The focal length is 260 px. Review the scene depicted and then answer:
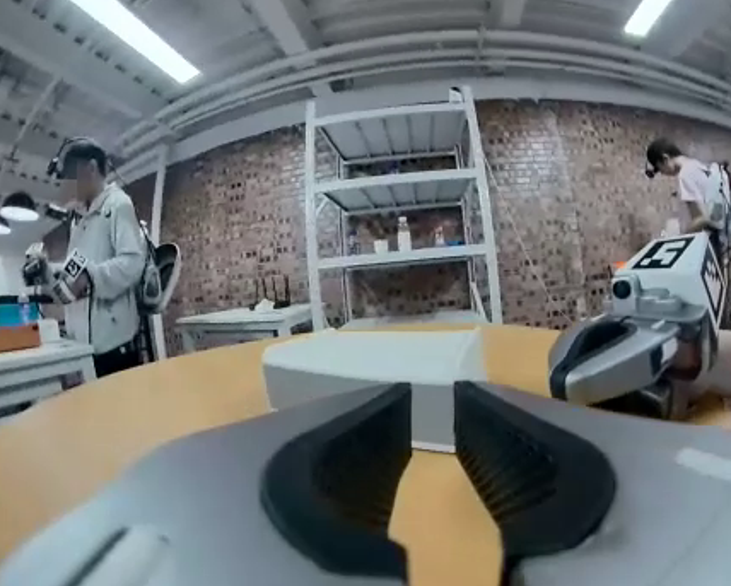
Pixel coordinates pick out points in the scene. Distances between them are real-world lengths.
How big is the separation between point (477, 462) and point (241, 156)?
9.458ft

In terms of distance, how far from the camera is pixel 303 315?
5.164 ft

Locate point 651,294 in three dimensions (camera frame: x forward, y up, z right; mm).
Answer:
(124, -10, 217)

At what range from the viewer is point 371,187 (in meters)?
1.310

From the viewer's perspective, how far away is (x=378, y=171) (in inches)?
74.97

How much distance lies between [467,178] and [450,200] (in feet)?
1.732

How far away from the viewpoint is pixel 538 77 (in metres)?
1.377

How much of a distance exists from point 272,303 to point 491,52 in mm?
2235

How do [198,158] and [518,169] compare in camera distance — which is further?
[198,158]

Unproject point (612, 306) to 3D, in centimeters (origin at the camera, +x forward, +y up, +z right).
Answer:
(16.8, -2.0, 21.9)

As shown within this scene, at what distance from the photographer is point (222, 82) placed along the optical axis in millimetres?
1671

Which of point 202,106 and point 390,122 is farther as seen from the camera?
point 202,106

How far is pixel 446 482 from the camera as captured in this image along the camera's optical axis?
172mm

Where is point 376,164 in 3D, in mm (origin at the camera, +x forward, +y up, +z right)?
(1903, 1015, 59)

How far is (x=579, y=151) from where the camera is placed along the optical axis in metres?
1.369

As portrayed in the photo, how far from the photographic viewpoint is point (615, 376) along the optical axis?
0.106 metres

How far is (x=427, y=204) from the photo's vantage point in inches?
68.61

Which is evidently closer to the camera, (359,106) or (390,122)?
(390,122)

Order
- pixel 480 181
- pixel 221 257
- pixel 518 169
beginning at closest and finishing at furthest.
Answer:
pixel 480 181 < pixel 518 169 < pixel 221 257

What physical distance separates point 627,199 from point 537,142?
35.34 inches

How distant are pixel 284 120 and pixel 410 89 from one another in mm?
1206

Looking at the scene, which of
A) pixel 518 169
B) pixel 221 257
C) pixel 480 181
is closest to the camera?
pixel 480 181

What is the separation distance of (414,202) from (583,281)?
1.412 m
